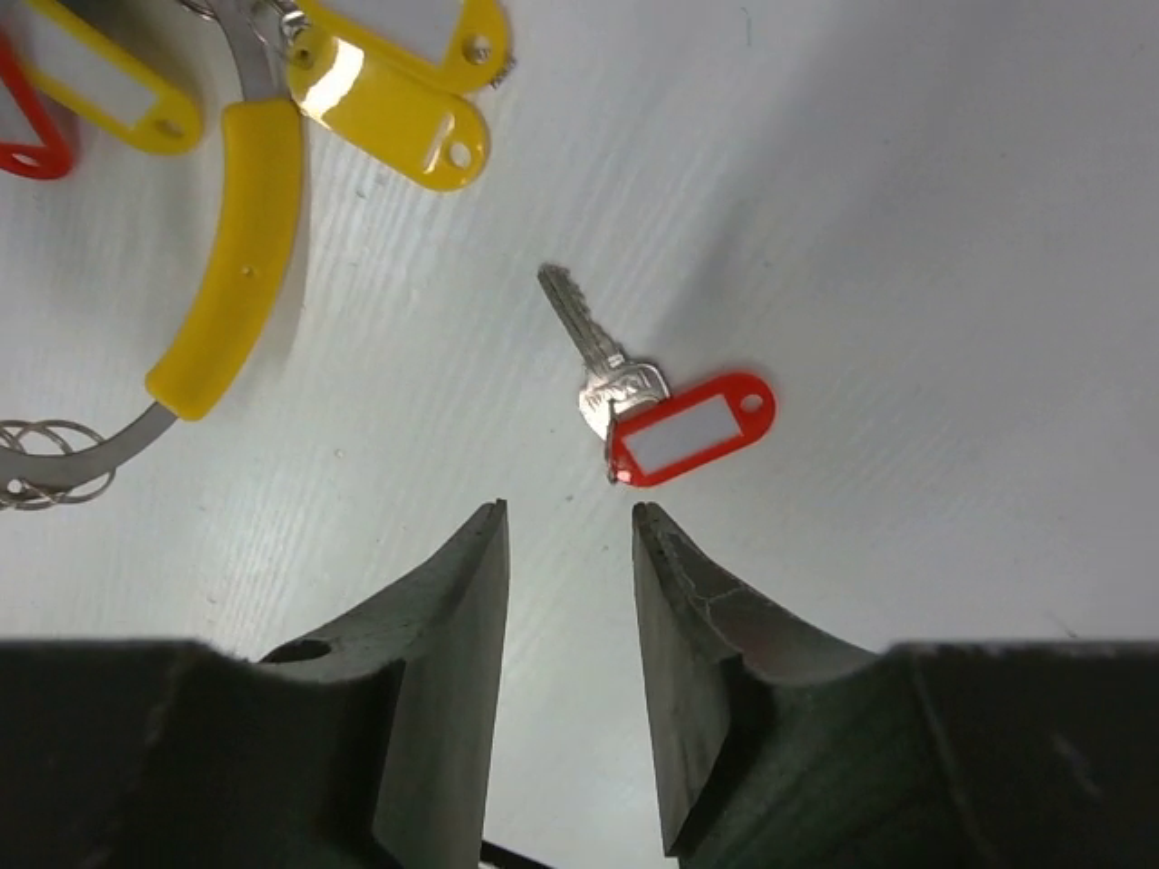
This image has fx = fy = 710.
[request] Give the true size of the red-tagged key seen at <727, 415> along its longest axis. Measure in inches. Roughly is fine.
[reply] Estimated 2 inches.
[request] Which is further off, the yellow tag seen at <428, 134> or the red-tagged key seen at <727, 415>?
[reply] The red-tagged key is the farther one.
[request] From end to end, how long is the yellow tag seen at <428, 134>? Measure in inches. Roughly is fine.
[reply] Approximately 2 inches.
